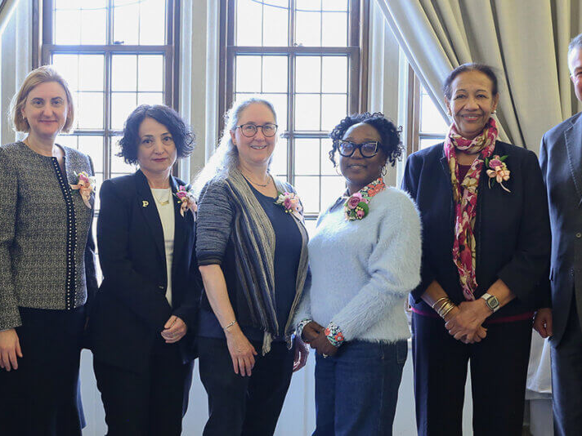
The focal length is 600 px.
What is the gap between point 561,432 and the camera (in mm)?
2271

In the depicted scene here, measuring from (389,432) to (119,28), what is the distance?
2983mm

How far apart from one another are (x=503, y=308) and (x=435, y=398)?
0.41m

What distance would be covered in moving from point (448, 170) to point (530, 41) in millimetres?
1619

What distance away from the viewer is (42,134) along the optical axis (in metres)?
2.22

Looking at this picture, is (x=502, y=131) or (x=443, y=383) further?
(x=502, y=131)

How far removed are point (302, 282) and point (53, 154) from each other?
3.51 ft

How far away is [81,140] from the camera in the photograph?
3.82 m

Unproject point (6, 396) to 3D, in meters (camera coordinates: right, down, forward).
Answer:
(-1.01, 0.63, 2.09)

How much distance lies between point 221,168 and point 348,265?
0.60 meters

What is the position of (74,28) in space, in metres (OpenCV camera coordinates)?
(-1.37, -1.20, 3.77)

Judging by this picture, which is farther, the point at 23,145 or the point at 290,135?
the point at 290,135

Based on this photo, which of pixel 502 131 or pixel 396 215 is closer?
pixel 396 215

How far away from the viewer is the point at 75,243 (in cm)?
218

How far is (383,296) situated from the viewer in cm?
194

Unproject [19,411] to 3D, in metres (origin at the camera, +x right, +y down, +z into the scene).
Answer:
(-0.96, 0.69, 2.10)

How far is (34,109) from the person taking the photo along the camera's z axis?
2192 mm

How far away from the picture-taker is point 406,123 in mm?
3747

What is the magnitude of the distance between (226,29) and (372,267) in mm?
2322

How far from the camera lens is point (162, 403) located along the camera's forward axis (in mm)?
2141

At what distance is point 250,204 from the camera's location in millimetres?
2119
